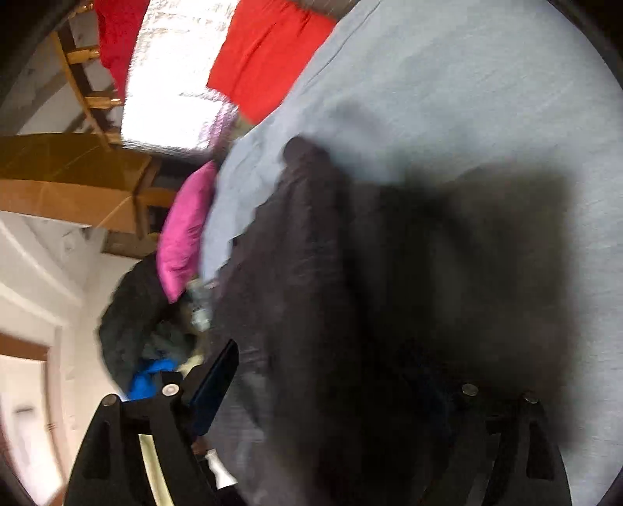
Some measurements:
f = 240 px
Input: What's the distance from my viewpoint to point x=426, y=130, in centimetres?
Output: ~9.4 centimetres
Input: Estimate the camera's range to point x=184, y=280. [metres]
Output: ~0.702 metres
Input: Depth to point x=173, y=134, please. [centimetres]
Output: ~74.8 centimetres
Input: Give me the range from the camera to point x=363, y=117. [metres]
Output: ~0.134 metres
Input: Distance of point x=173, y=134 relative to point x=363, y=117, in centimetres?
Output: ~99.7 centimetres
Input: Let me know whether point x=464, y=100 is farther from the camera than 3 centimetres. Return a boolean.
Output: True
